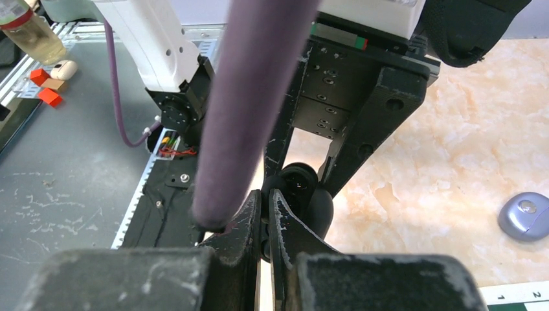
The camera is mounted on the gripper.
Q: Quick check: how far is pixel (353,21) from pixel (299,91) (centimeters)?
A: 3.9 cm
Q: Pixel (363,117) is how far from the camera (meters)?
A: 0.134 m
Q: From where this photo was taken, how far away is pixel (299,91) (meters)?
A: 0.138 m
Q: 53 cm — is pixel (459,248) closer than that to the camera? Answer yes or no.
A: yes
